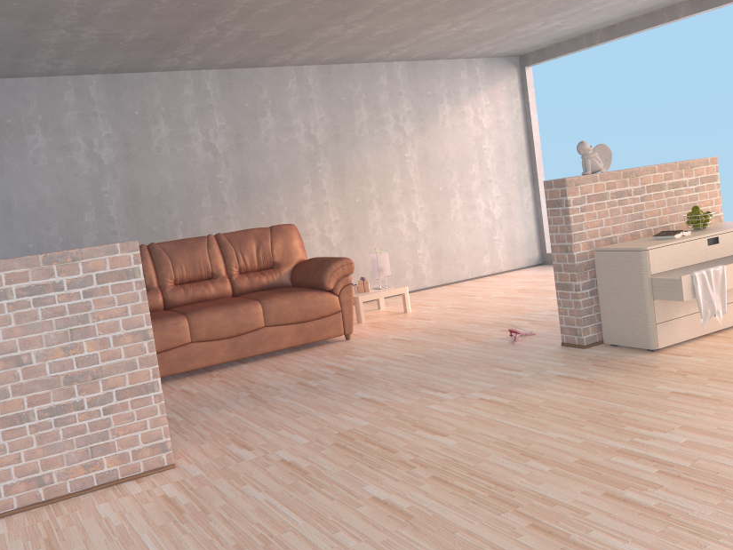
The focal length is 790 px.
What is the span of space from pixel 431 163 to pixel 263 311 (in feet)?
11.3

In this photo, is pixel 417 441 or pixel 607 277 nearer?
pixel 417 441

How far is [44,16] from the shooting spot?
16.0ft

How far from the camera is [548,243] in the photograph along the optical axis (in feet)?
30.6

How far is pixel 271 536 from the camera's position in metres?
2.75

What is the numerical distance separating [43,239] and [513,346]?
13.5 ft

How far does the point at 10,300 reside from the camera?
10.9ft

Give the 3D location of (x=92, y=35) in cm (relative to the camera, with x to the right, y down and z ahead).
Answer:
(-191, -167, 551)

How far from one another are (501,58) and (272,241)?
4000mm

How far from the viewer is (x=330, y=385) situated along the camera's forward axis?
4831 millimetres

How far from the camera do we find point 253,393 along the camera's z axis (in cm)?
491

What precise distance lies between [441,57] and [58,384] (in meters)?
6.17

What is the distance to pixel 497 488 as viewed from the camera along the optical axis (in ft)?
9.46

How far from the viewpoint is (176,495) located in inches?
129

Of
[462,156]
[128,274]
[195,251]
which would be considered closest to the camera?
[128,274]

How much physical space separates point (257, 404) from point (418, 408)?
106 cm

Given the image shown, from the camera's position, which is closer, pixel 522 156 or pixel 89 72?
pixel 89 72

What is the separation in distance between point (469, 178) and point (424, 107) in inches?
37.8

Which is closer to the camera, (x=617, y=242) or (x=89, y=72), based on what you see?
(x=617, y=242)

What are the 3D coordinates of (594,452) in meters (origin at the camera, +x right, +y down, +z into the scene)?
(0.90, 0.70, 3.10)

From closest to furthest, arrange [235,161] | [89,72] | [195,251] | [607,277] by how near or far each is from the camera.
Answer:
1. [607,277]
2. [195,251]
3. [89,72]
4. [235,161]

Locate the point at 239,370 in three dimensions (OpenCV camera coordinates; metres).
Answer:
(-0.91, 0.68, 5.67)

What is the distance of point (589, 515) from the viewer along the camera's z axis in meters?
2.55
